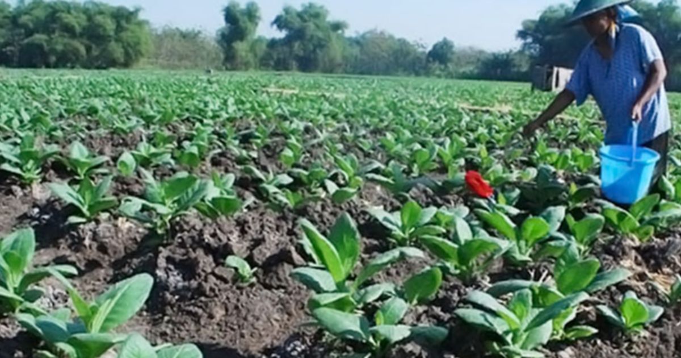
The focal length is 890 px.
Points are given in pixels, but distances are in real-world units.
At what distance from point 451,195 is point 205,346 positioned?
2471mm

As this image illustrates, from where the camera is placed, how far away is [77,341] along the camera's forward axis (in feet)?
7.83

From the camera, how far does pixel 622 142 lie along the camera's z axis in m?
5.37

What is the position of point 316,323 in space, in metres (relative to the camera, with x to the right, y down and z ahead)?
(-0.07, 0.44, 2.71)

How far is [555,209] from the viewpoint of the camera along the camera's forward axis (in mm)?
4027

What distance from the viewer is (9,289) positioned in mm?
3000

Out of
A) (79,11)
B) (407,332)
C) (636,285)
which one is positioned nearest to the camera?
(407,332)

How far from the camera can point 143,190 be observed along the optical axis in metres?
5.34

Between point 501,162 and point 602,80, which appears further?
point 501,162

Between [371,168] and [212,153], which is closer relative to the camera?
[371,168]

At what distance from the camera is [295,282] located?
363 centimetres

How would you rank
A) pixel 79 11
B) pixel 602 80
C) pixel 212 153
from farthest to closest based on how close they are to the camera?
pixel 79 11
pixel 212 153
pixel 602 80

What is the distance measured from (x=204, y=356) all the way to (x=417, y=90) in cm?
2535

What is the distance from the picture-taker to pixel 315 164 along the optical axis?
19.1 feet

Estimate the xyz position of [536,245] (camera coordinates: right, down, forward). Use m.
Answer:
(0.85, 0.29, 3.83)

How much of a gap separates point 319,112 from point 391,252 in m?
9.12

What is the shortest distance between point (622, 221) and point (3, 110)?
23.1 feet

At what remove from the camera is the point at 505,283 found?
296cm

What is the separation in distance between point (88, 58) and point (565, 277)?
65.8 metres

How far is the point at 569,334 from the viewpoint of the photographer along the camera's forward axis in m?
2.84

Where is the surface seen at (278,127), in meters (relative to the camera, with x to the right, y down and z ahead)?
(-0.68, -0.57, 9.77)

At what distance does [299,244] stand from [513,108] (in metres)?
14.2

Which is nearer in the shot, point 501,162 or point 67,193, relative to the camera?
point 67,193
